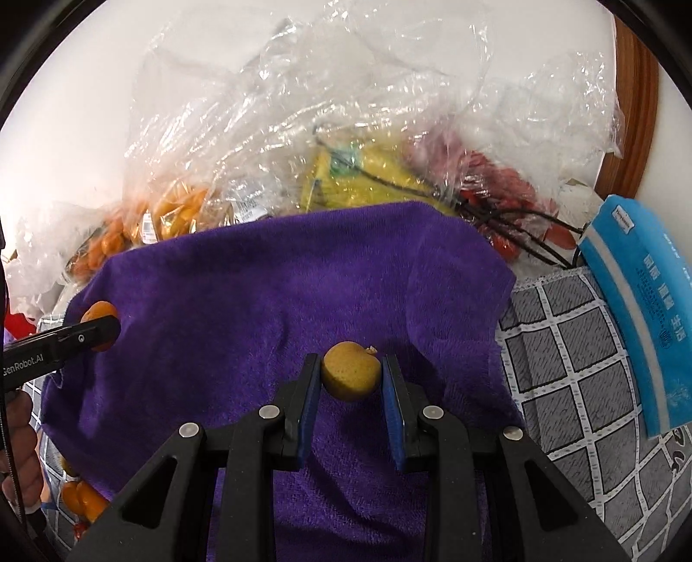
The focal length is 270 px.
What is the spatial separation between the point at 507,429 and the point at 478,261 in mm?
96

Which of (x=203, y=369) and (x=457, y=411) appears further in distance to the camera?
(x=203, y=369)

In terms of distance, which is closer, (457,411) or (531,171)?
(457,411)

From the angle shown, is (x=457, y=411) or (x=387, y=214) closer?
(x=457, y=411)

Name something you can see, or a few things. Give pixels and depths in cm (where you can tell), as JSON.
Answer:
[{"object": "mandarin", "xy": [98, 312]}, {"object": "yellow pack", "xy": [368, 177], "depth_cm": 18.7}, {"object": "grey checked cloth", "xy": [562, 359], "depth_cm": 11.6}, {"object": "blue packet", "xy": [640, 320]}]

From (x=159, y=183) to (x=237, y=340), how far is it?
23.1cm

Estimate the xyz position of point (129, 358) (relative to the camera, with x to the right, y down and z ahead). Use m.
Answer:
(-0.182, 0.052, 0.158)

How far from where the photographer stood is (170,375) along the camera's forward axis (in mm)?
147

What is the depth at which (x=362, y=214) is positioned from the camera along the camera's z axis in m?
0.17

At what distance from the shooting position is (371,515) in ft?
0.29

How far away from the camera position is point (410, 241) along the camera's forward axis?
0.16 metres

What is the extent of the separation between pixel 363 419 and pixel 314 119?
0.22 meters

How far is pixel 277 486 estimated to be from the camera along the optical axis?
102mm

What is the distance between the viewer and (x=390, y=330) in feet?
0.48

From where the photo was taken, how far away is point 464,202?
174 millimetres

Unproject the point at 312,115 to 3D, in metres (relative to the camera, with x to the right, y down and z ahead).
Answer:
(-0.032, -0.147, 0.181)

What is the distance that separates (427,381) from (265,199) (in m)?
0.18

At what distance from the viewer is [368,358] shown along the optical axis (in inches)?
4.48
